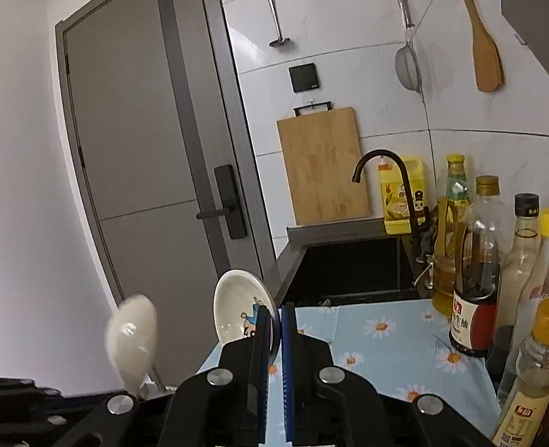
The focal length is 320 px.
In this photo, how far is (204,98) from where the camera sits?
3.548 ft

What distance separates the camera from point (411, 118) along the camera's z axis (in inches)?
35.76

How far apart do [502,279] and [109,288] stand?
1.647 m

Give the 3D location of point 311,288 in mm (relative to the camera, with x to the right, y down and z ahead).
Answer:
(110, 194, 935)

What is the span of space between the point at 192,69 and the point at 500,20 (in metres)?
1.035

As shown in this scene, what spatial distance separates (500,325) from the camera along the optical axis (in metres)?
0.305

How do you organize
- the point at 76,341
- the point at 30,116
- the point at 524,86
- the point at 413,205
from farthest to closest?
the point at 76,341 → the point at 30,116 → the point at 413,205 → the point at 524,86

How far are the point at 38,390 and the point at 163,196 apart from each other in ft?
3.928

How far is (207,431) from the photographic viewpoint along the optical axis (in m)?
0.059

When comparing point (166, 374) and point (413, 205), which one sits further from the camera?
point (166, 374)

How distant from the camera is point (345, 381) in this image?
0.075 meters

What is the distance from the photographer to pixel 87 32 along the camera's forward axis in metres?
1.108

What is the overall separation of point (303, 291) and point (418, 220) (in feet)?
1.297

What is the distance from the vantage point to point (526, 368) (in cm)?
17.4

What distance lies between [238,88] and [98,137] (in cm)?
71.3

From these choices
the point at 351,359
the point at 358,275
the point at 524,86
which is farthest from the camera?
the point at 358,275

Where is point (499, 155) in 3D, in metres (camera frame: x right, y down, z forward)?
(0.359, -0.112, 0.406)

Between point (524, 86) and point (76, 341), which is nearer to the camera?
point (524, 86)

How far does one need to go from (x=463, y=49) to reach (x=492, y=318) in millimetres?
456

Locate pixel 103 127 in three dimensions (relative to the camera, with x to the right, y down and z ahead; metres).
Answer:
(-0.765, -0.436, 1.228)

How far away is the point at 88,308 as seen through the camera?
1360mm

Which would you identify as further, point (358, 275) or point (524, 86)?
point (358, 275)

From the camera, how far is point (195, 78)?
3.497 feet
